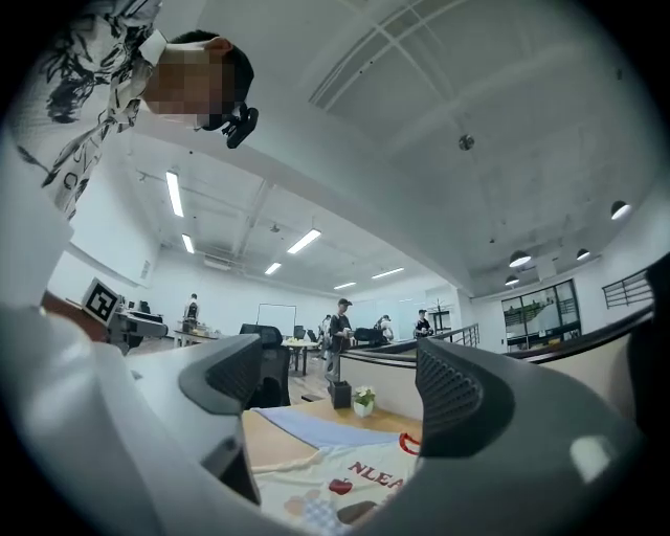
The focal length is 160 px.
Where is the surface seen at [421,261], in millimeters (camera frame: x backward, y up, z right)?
(-2338, 2, 1361)

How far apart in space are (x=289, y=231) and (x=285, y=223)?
42.9 cm

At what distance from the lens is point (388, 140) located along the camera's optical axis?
191.9cm

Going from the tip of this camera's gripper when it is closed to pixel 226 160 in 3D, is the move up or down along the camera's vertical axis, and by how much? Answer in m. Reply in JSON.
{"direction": "up", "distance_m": 0.751}

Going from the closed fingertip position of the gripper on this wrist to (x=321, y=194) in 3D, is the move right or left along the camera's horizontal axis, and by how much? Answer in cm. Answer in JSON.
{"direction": "left", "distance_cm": 10.4}

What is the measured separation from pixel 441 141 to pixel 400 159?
70.2cm

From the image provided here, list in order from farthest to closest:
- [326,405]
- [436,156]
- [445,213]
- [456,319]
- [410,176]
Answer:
[456,319] → [445,213] → [410,176] → [436,156] → [326,405]

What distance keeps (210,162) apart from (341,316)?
3.414 metres

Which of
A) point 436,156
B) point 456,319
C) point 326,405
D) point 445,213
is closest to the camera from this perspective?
point 326,405

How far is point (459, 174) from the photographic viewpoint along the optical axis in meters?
2.213

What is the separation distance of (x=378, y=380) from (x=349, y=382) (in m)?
0.222

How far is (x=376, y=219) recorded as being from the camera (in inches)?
58.89

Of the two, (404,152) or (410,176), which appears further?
(410,176)

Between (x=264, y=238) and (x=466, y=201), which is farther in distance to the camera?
(x=264, y=238)

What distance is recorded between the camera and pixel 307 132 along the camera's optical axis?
1.213 meters

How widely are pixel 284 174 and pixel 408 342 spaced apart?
1.827 meters

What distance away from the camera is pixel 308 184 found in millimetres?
1119

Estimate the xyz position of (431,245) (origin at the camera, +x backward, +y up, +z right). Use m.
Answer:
(-2.370, 0.262, 1.583)

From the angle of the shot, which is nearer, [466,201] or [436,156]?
[436,156]

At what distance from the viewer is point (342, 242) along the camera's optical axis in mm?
4576

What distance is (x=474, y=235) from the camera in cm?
348.2

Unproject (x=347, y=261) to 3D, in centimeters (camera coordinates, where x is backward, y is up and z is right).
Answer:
(-569.9, 0.7, 40.7)

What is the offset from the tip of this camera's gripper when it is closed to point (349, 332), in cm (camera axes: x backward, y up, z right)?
(-226.2, -107.1, 21.7)

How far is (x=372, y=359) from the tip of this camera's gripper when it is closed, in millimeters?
840

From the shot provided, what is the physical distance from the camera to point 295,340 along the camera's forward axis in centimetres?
357.1

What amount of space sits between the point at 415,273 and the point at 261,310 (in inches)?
204.90

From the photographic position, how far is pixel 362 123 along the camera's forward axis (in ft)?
5.636
